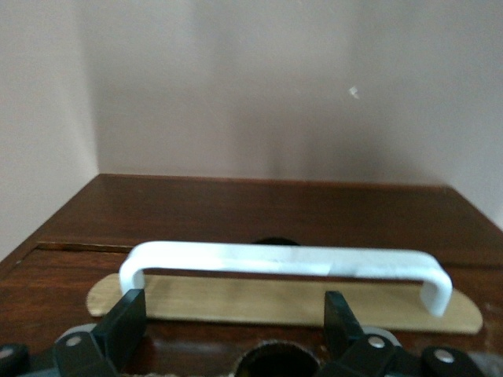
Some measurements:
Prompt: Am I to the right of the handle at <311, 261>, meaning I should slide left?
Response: No

